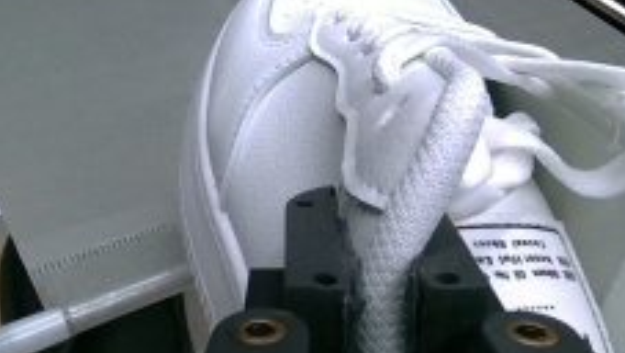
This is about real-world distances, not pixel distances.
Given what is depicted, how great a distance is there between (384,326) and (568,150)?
0.073 meters

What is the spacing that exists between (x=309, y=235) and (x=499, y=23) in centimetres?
35.7

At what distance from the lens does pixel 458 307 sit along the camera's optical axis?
0.078 meters

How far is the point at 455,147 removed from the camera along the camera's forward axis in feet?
0.302

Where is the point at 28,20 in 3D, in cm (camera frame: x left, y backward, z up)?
(14.9, -31.3, 8.1)

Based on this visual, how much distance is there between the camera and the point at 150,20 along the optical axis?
1.098 feet

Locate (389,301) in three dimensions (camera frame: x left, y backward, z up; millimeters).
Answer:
(-11, -85, -18)

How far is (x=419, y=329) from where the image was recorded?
80mm

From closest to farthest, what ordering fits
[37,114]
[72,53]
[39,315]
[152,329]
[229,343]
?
1. [229,343]
2. [39,315]
3. [37,114]
4. [72,53]
5. [152,329]

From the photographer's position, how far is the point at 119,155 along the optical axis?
0.251 m

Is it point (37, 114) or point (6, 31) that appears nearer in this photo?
point (37, 114)

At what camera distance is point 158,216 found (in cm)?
23.0

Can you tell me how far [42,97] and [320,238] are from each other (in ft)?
0.724

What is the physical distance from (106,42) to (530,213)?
0.253 m

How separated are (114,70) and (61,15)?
0.191 ft

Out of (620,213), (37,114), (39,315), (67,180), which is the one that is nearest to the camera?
(620,213)

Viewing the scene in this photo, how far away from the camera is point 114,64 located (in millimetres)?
298

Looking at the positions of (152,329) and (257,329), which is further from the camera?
(152,329)

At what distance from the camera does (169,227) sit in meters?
0.226

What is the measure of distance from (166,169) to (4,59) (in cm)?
10.9

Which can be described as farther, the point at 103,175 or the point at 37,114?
the point at 37,114

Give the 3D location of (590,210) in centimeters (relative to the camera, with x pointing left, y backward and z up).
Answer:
(-5.7, -12.2, -0.7)

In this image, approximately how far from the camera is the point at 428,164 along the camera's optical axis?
9.1cm
